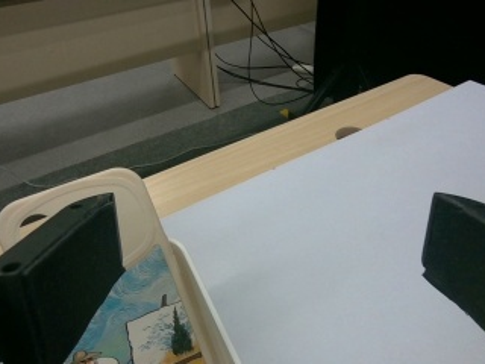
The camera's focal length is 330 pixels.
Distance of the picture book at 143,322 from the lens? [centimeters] 20.3 cm.
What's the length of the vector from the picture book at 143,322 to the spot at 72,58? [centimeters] 140.1 cm.
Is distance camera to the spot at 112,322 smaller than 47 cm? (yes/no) Yes.
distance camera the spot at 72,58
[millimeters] 1315 mm.
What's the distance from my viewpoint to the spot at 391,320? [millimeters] 266 mm.
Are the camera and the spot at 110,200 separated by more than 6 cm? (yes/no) Yes.
